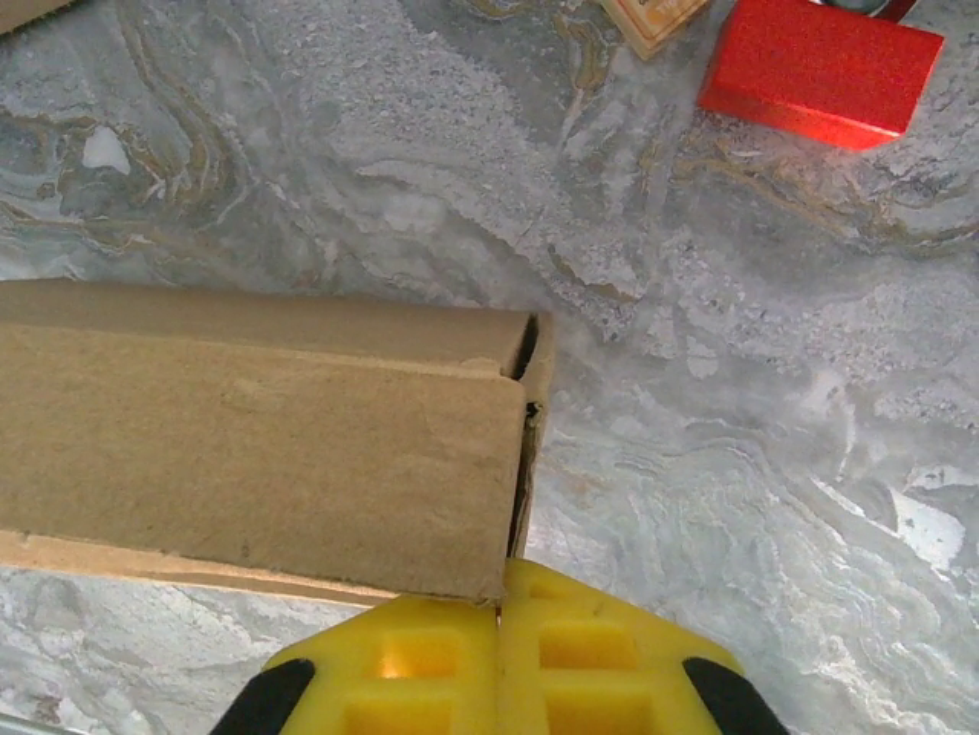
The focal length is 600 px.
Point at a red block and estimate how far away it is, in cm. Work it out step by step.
Location: (837, 77)
Endpoints: (719, 42), (918, 99)
Size in pixels = √((918 - 719)² + (99 - 42)²) = 207 px
Actual size ≈ 6.1 cm
Distance from the camera = focal length · actual size / size in pixels = 600 · 6.1 / 207 = 17.7 cm
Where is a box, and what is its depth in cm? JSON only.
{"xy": [286, 444], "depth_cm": 9.6}
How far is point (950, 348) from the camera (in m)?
0.216
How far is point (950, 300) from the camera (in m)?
0.213
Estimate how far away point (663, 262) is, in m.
0.224
